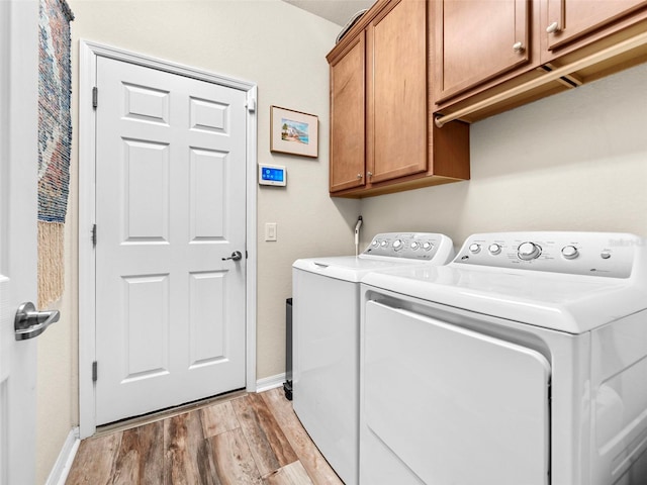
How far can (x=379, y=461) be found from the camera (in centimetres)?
104

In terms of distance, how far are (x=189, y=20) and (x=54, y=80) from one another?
0.96 meters

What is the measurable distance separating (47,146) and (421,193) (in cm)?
181

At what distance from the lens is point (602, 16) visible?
0.86m

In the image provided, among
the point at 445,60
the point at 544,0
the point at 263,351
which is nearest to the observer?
the point at 544,0

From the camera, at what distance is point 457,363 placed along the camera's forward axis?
29.5 inches

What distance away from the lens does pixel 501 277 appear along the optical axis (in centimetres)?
101

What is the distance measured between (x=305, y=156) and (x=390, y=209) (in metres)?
0.72

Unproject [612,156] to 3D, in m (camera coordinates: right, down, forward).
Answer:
(1.05, -0.32, 1.09)

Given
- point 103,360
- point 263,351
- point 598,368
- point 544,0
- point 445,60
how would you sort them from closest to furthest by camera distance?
point 598,368 → point 544,0 → point 445,60 → point 103,360 → point 263,351

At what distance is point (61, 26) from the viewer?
1285 mm

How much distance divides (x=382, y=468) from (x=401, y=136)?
4.80ft

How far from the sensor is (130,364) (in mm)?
1680

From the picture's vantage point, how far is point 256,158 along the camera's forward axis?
1977mm

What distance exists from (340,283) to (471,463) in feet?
2.27

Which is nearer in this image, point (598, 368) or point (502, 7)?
point (598, 368)

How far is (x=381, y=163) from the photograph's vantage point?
68.2 inches

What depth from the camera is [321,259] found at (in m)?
1.75

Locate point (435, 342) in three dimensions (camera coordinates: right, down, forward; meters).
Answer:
(0.30, 0.27, 0.81)

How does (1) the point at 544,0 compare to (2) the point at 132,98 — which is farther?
(2) the point at 132,98

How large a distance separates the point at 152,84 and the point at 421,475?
2.19 m

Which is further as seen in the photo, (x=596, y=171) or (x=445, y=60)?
(x=445, y=60)

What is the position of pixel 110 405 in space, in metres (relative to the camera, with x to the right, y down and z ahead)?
(-1.16, 0.89, 1.63)
